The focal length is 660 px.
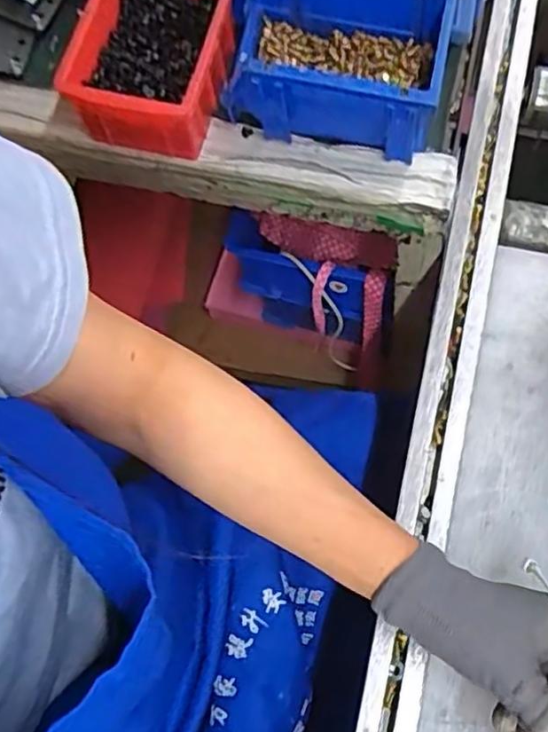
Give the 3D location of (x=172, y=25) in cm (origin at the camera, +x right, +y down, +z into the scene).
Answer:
(-6.9, -26.1, 59.2)

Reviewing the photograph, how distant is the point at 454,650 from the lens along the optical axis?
0.328m

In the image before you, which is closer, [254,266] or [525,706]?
[525,706]

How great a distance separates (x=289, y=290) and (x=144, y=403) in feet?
1.347

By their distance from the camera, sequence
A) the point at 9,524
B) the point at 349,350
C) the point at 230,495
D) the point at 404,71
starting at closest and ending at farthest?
the point at 9,524 → the point at 230,495 → the point at 404,71 → the point at 349,350

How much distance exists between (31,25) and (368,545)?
513 mm

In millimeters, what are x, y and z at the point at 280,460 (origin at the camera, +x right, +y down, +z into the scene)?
(7, 57, 381)

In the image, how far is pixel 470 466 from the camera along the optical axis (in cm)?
45.9

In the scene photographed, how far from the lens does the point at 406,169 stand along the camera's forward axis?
0.535 m

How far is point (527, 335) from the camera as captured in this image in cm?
49.7

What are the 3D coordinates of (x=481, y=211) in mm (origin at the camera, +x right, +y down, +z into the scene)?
(175, -124, 542)

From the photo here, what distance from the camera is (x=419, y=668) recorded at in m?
0.408

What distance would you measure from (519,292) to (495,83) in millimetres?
208

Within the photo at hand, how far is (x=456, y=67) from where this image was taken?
562mm

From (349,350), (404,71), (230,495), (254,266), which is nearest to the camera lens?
(230,495)

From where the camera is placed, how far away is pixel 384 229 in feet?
1.823

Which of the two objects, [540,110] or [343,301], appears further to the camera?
[343,301]

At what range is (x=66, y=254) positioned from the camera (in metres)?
0.325

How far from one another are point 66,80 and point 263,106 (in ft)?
0.452

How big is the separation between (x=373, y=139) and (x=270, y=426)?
273 mm

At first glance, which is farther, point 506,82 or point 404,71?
point 506,82

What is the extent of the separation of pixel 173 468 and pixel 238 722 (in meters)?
0.218

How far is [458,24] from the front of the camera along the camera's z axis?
1.801 ft
